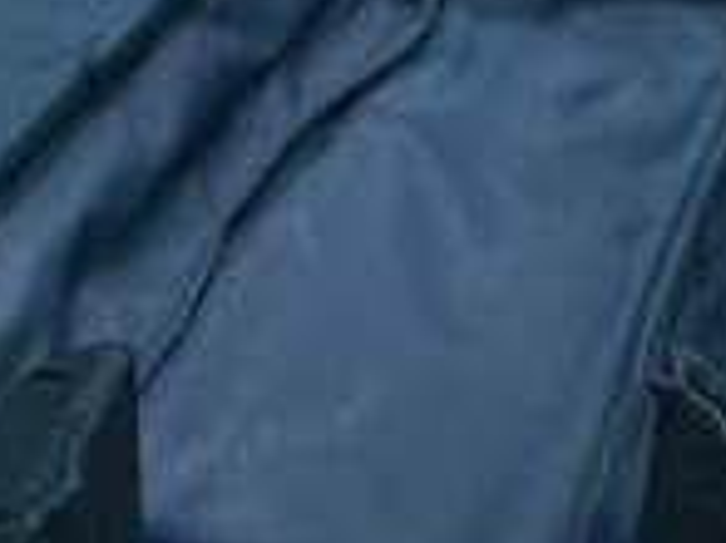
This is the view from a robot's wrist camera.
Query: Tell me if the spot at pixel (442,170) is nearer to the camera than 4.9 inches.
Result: No.
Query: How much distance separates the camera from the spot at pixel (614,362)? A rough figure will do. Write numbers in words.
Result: Eight inches.
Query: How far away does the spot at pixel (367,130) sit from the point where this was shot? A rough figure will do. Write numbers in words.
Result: Ten inches.
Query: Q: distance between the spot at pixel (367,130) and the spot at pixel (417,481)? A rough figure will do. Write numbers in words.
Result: Four inches.
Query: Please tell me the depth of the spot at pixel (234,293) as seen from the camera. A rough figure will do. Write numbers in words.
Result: Eight inches.
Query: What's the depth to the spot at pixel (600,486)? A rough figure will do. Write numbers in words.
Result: Seven inches.
